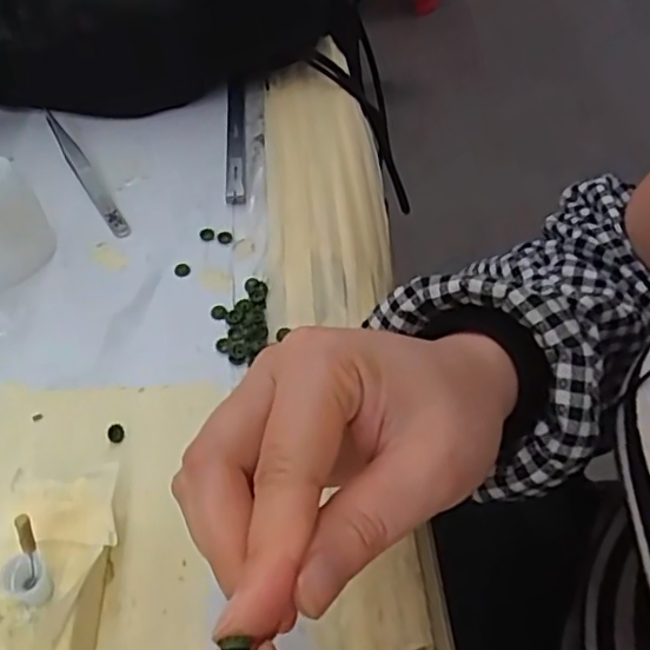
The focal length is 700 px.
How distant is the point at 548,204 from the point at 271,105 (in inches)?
58.33

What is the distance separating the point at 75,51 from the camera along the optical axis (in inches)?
15.28

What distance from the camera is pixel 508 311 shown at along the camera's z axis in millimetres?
284

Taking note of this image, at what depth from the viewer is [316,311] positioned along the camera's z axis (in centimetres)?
35.2

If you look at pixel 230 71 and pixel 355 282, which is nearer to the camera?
pixel 355 282

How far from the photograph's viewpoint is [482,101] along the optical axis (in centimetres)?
172.4

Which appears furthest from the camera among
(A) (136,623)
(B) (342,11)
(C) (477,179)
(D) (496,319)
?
(C) (477,179)

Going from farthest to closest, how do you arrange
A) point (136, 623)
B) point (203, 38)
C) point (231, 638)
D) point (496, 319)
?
1. point (203, 38)
2. point (496, 319)
3. point (136, 623)
4. point (231, 638)

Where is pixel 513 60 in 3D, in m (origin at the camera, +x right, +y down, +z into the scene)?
(0.470, -0.669, 1.793)

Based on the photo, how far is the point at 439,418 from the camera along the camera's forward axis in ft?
0.704

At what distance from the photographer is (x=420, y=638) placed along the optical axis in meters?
0.264

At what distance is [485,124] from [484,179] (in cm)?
13.1

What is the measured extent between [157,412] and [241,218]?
0.129 meters

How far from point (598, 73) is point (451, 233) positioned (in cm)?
54.6

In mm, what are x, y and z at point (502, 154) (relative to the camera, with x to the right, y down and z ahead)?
(422, -414, 1728)

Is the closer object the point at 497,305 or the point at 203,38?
the point at 497,305

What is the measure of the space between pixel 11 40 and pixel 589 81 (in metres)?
1.675

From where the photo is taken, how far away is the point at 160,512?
0.285m

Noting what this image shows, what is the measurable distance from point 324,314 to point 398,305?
0.054 m

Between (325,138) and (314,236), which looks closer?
(314,236)

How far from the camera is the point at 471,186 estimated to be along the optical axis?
1725mm

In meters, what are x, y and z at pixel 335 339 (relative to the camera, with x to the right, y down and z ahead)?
(0.002, 0.004, 0.216)

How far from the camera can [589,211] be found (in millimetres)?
394
